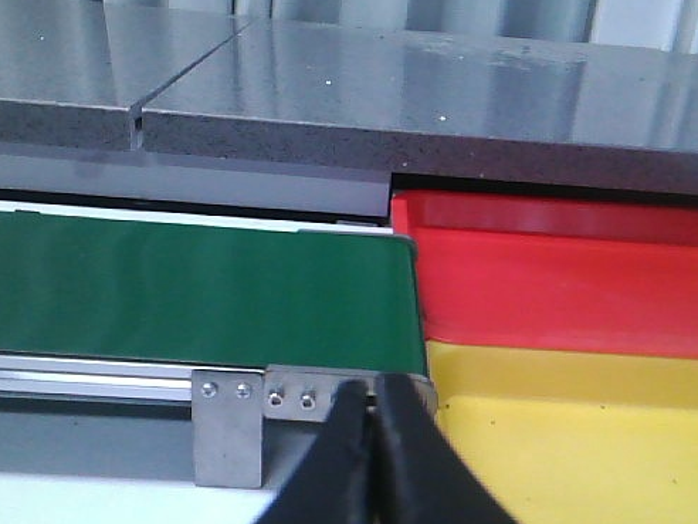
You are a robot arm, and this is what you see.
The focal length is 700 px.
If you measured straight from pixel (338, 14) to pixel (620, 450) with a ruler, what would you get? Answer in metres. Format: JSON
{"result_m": 1.106}
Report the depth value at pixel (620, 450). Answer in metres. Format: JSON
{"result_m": 0.387}
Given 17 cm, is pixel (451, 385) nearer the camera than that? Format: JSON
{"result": false}
